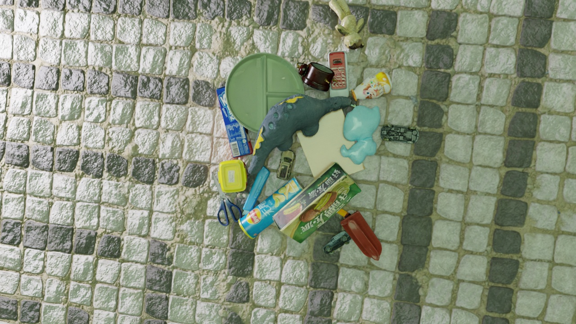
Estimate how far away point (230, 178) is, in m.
1.156
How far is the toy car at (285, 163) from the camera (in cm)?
120.2
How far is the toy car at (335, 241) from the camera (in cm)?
119.3
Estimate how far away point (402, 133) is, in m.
1.150
